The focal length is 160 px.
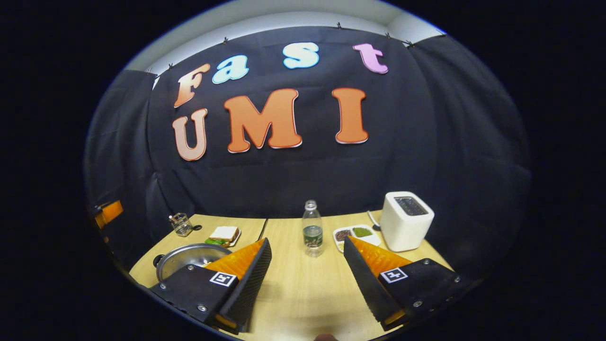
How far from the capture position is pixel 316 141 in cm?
65.6

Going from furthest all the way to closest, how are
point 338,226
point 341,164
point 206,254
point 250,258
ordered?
point 341,164, point 338,226, point 206,254, point 250,258

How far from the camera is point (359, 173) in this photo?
691mm

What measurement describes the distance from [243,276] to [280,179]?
2.067ft

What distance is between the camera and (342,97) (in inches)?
23.32

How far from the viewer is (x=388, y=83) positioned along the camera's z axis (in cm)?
55.6

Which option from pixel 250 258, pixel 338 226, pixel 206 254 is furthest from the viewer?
pixel 338 226

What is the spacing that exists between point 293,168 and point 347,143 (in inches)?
11.00

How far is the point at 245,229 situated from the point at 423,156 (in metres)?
0.999

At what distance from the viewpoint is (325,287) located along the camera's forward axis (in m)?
0.289

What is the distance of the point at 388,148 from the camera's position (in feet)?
2.143

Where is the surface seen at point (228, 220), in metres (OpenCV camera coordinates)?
(-0.372, 0.262, 0.654)

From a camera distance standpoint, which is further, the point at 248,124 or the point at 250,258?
the point at 248,124

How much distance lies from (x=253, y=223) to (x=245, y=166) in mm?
308

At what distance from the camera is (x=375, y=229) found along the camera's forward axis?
1.699 ft

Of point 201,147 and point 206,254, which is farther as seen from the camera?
point 201,147

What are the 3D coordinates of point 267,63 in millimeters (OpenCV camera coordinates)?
(-180, -628, 540)

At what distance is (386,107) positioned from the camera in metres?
0.597

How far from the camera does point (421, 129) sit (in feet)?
1.971

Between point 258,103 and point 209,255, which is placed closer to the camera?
point 209,255

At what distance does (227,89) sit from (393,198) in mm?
911

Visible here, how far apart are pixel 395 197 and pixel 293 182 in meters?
0.449

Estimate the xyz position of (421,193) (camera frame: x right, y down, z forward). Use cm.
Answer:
(69.3, 12.7, 68.6)
